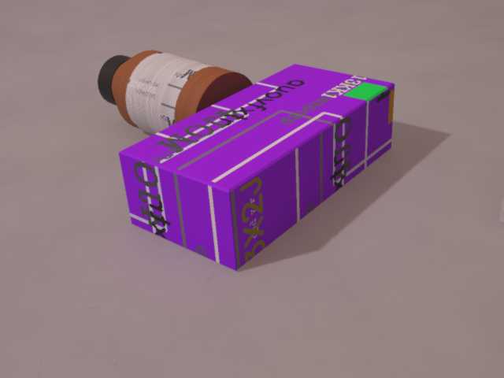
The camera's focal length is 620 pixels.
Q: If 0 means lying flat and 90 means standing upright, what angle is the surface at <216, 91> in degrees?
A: 90 deg.
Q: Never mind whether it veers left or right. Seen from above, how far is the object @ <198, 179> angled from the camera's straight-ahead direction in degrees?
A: 41 deg.
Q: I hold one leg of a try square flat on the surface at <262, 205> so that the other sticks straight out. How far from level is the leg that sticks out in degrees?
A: 0 deg.
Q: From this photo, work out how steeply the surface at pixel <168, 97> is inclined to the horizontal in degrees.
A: 58 deg.
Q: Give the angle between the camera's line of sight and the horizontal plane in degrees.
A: 30 deg.
